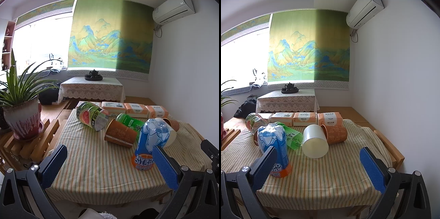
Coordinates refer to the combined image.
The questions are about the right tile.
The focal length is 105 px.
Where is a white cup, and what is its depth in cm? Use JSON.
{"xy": [315, 141], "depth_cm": 27.6}
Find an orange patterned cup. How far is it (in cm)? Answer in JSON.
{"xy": [335, 135], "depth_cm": 33.7}
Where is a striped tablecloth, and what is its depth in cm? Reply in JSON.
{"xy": [334, 170], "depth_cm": 25.3}
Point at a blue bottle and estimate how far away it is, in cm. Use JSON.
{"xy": [281, 150], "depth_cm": 19.9}
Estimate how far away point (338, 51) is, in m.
1.544
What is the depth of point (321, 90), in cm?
180.4
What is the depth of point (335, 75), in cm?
171.5
